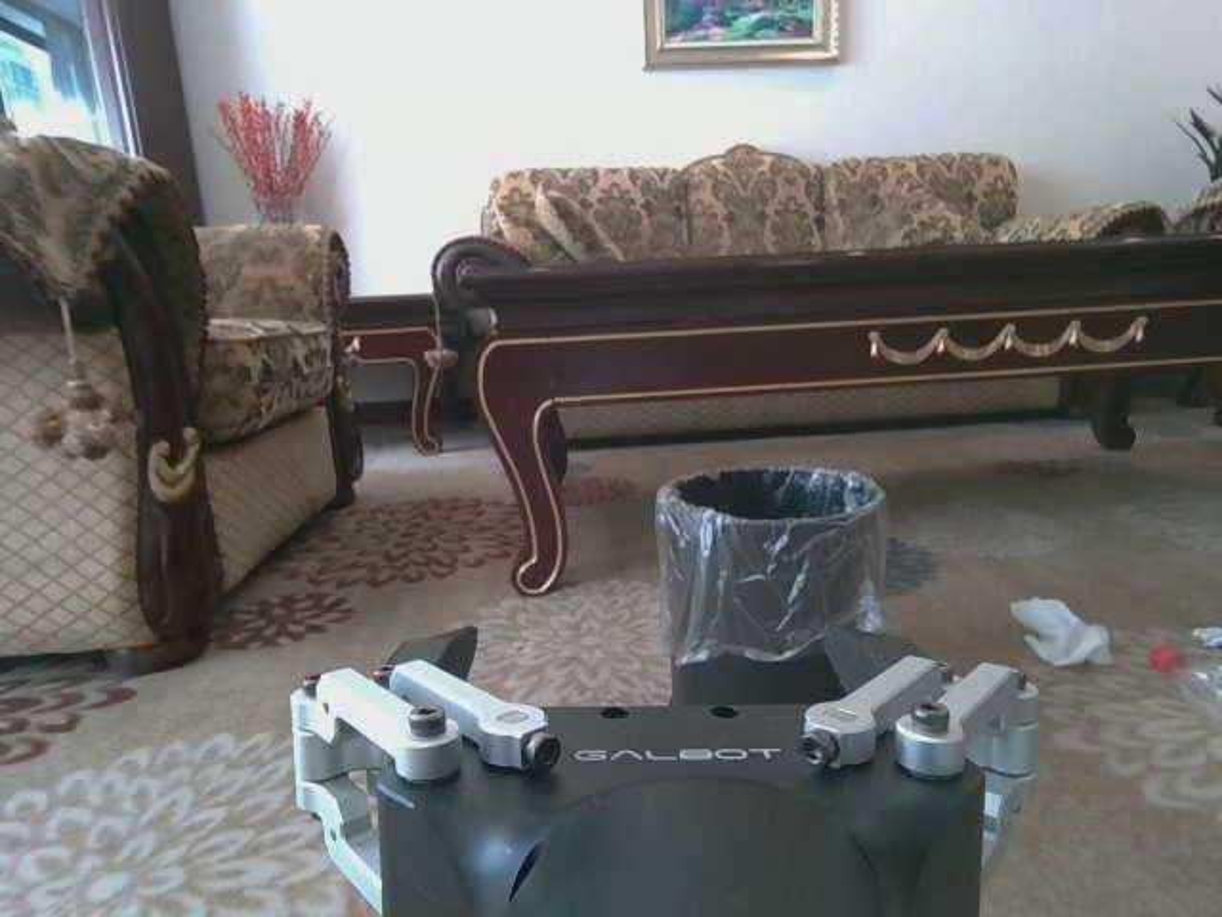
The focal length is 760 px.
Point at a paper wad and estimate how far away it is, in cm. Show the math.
Position in the image: (1060, 631)
Endpoints: (1060, 600), (1060, 667)
Size in pixels = 667 − 600 = 67 px
Real size ≈ 8.4 cm
Depth = focal length × real size ÷ size in pixels = 760 × 8.4 ÷ 67 = 95.3 cm
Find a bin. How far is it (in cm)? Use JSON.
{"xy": [770, 564], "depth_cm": 67.0}
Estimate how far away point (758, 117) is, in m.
3.051
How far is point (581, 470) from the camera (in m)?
2.108
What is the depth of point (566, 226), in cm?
232.8
